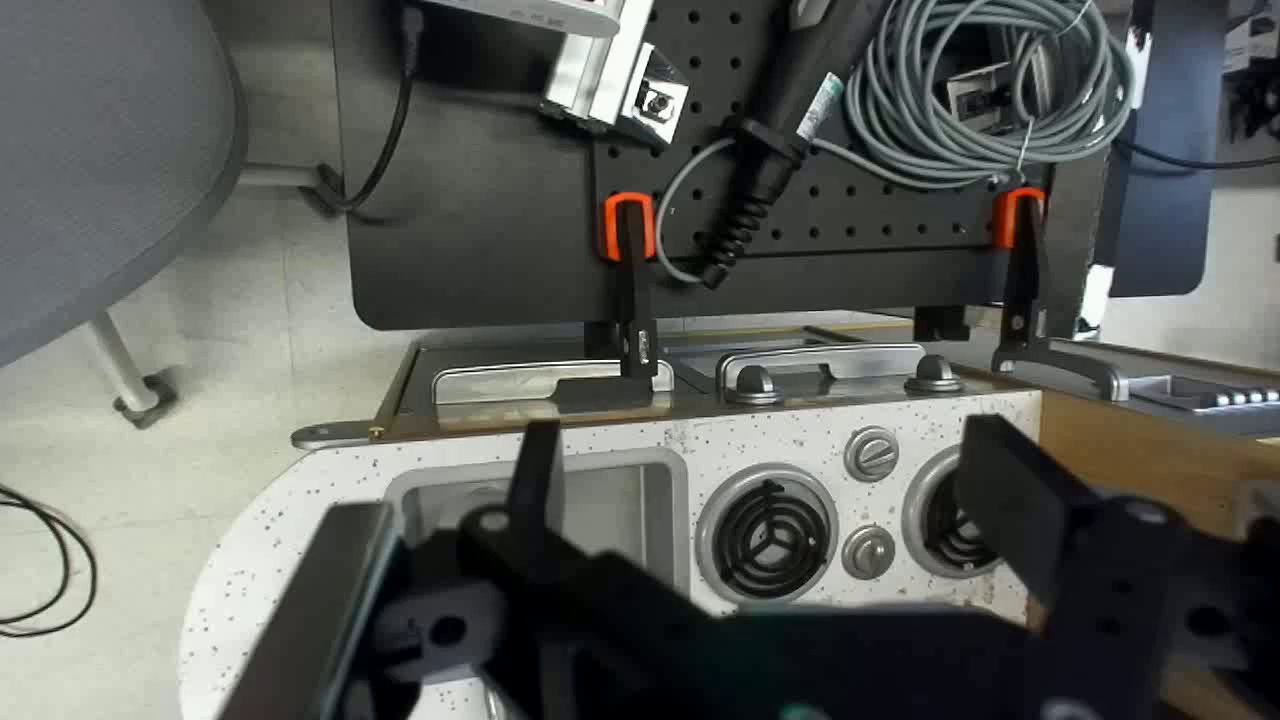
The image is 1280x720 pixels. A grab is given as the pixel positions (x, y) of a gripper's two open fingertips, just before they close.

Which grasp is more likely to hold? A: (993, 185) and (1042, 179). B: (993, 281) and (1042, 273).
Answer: B

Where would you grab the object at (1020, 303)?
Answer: [[980, 278], [1056, 270]]

